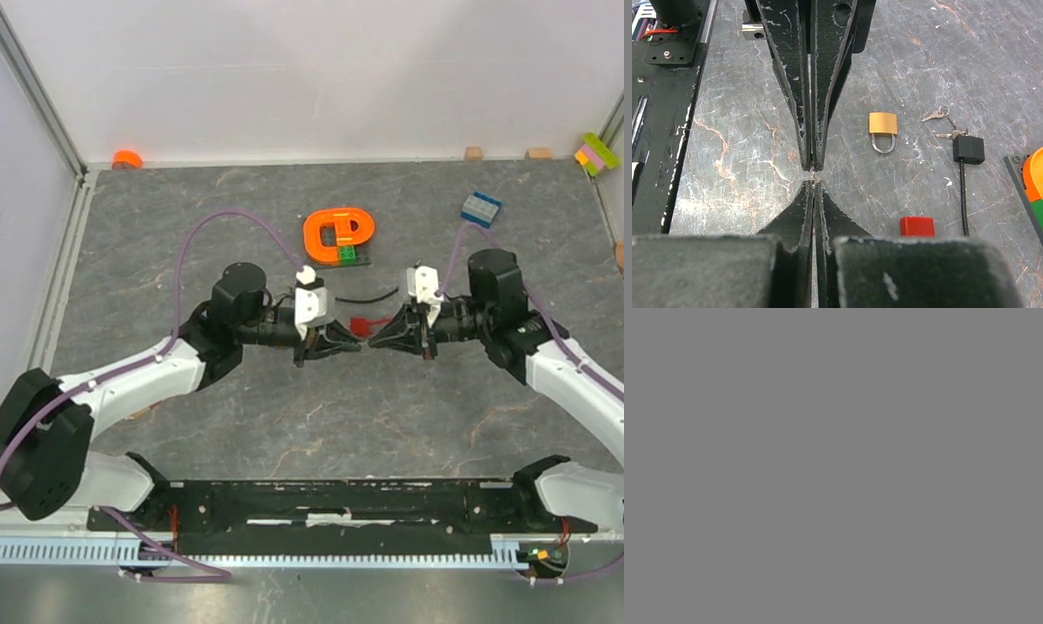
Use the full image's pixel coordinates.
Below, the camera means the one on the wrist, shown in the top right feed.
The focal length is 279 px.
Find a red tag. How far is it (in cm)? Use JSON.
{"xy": [916, 226], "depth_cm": 29.7}
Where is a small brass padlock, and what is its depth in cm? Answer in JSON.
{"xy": [884, 128], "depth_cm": 35.8}
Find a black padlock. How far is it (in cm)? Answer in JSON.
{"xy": [969, 149], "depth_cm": 34.2}
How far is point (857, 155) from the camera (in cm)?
35.5
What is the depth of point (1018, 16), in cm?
48.5
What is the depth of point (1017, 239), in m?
0.313
